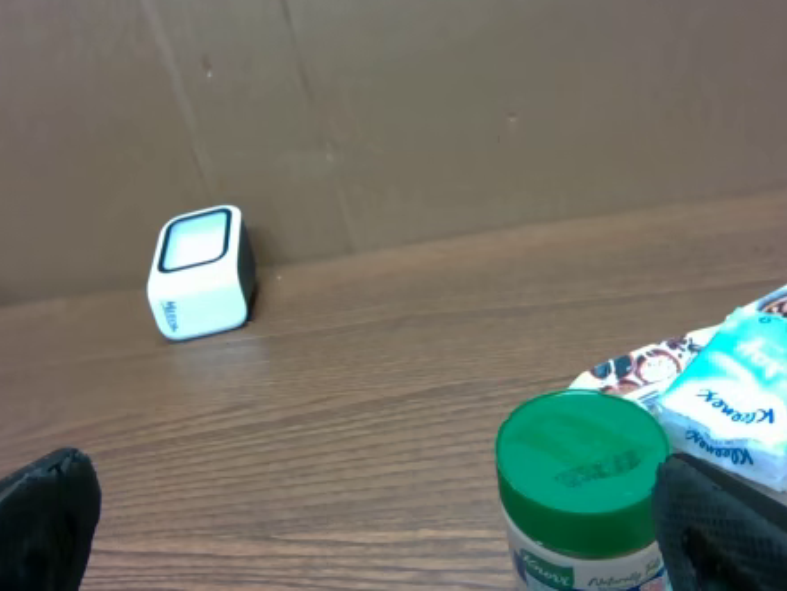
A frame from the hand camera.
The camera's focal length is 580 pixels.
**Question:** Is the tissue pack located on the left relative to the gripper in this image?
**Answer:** No.

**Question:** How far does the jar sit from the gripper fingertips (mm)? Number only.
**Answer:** 152

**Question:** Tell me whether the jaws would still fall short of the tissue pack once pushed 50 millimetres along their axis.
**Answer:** Yes.

